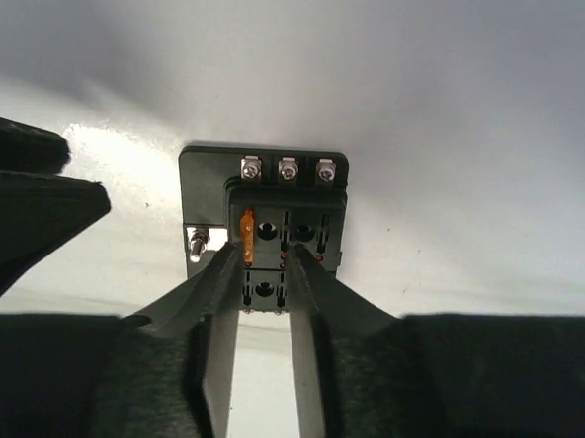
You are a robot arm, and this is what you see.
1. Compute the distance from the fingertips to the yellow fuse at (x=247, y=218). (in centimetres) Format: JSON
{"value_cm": 1.3}
